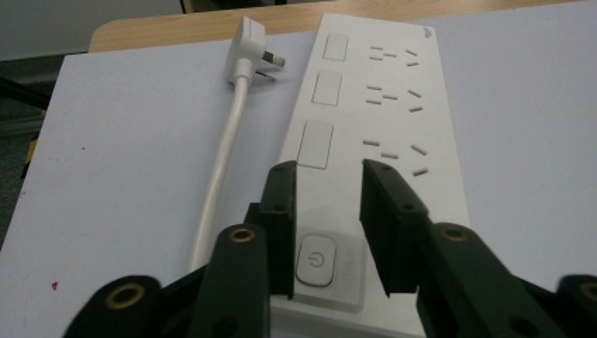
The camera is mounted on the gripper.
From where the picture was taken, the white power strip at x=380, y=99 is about 6.8 inches away.
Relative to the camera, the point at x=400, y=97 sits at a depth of 6.9 inches.
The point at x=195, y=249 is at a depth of 5.0 inches.
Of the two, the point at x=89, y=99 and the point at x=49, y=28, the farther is the point at x=49, y=28.
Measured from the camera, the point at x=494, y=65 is 9.6 inches away.
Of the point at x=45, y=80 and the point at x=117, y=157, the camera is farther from the point at x=45, y=80.
